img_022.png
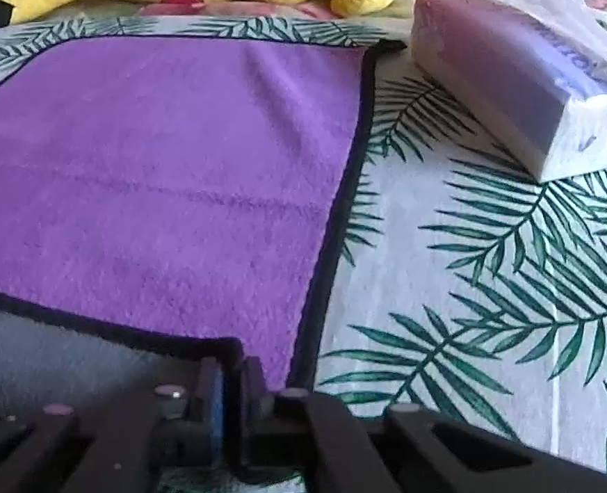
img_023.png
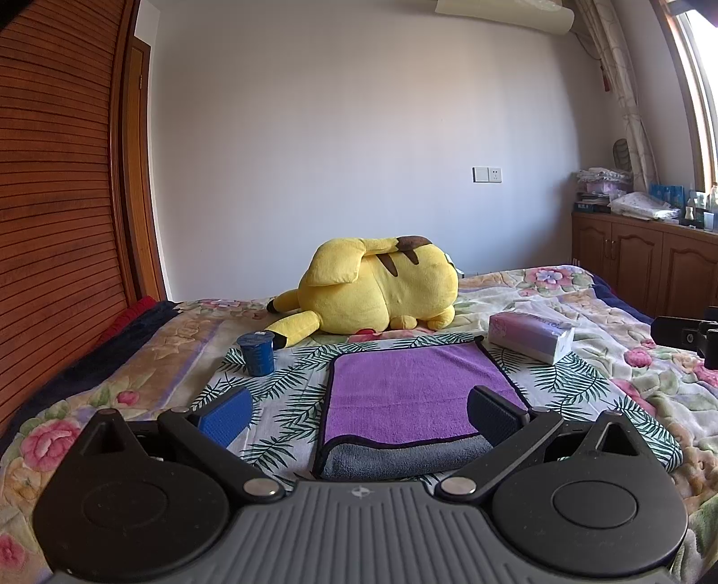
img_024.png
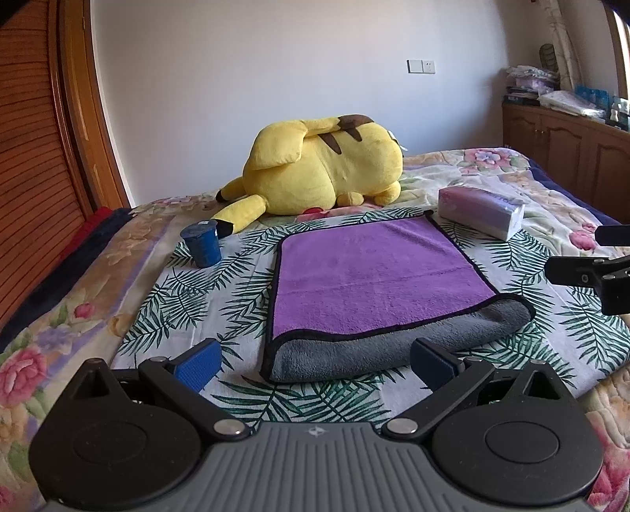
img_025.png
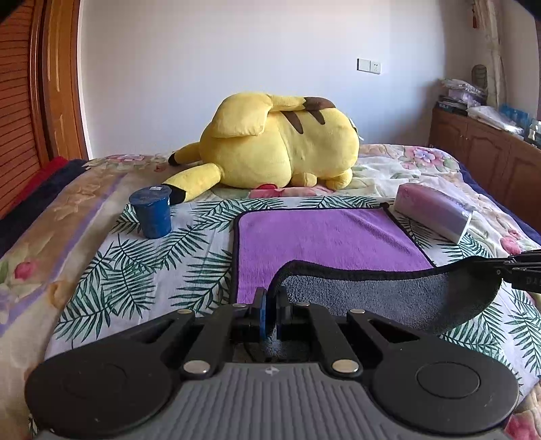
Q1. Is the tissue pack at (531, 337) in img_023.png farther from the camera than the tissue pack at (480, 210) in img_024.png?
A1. yes

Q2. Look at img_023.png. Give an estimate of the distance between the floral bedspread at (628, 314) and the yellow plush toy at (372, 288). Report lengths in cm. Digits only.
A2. 68.0

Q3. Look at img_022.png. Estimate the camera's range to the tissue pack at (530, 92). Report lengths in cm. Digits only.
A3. 23.5

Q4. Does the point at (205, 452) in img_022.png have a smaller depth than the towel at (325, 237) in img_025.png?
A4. yes

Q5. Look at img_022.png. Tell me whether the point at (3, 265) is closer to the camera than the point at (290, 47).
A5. yes

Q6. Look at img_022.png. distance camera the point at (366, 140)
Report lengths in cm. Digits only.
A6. 26.5

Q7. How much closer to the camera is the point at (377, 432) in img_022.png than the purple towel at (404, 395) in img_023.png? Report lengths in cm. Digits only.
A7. 36.5

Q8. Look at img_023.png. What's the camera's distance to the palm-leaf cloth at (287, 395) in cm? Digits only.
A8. 47.8

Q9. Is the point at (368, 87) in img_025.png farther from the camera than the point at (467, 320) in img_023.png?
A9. yes

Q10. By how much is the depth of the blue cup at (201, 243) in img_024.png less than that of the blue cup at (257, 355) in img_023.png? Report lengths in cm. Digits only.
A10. 9.0

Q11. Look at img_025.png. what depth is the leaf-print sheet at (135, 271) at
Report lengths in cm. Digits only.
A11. 28.2

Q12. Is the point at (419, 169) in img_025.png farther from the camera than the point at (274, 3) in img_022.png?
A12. yes

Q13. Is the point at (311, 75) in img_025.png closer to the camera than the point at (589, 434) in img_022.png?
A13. no

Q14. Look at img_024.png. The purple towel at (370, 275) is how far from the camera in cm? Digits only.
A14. 37.0

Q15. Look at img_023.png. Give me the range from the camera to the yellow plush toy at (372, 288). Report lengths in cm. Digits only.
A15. 71.9

